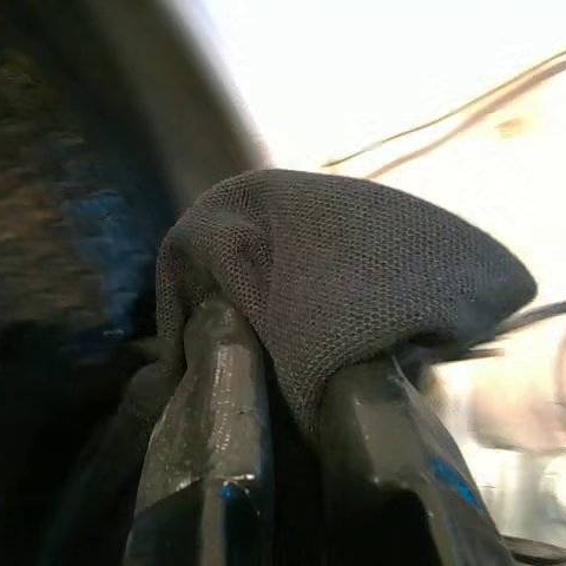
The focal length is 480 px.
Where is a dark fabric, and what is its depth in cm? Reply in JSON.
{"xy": [342, 268], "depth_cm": 7.1}
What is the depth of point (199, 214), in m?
0.10
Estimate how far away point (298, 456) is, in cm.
7.1
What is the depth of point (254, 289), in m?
0.09
